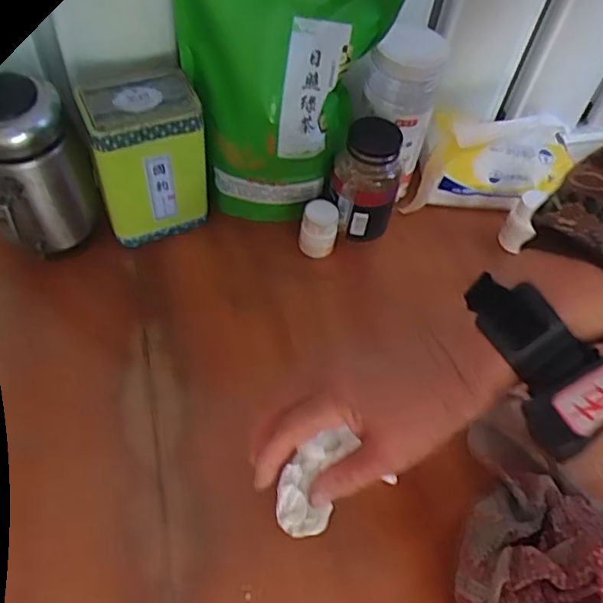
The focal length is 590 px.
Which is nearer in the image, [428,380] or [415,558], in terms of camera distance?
[428,380]

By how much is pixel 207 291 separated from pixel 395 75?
24.8 cm

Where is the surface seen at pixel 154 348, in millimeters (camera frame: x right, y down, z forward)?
(-123, 40, 497)

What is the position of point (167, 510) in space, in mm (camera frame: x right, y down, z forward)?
(-97, 151, 425)

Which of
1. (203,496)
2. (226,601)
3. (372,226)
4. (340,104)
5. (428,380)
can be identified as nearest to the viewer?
(428,380)

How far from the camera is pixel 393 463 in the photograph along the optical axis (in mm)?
329

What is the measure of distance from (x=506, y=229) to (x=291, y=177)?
0.722 feet

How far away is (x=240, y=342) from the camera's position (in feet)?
1.69

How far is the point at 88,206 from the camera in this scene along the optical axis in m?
0.53

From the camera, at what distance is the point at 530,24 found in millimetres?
561

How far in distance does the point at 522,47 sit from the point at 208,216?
1.143 feet

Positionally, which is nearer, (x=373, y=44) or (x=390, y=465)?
(x=390, y=465)

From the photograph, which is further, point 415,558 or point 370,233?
point 370,233

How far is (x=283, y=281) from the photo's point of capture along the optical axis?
54.7cm

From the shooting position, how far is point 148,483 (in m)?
0.43

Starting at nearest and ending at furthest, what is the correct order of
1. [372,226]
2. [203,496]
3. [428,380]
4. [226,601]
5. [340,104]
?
1. [428,380]
2. [226,601]
3. [203,496]
4. [340,104]
5. [372,226]

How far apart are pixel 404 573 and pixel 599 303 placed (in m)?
0.23

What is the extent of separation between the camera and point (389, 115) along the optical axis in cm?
53.0

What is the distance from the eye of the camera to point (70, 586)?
38.5 cm

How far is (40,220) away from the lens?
1.619 ft

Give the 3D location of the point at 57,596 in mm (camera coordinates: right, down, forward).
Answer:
(-157, 190, 380)

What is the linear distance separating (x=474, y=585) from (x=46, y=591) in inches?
10.80

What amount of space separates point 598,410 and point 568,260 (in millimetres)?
80
